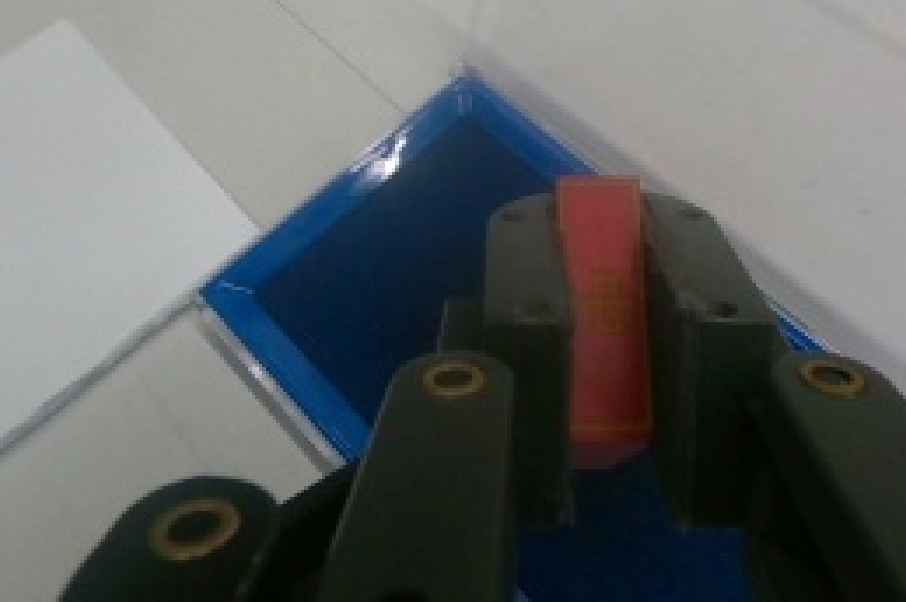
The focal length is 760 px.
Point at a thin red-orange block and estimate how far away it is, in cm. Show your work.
Pixel: (596, 201)
Opposite edges: (598, 178), (609, 462)
Apparent size = sqrt((609 - 598)^2 + (462 - 178)^2) = 284 px
Real size: about 3.7 cm
Distance = focal length * real size / apparent size = 760 * 3.7 / 284 = 9.9 cm
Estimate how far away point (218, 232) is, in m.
0.189
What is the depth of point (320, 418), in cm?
15.1
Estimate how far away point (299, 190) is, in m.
0.195
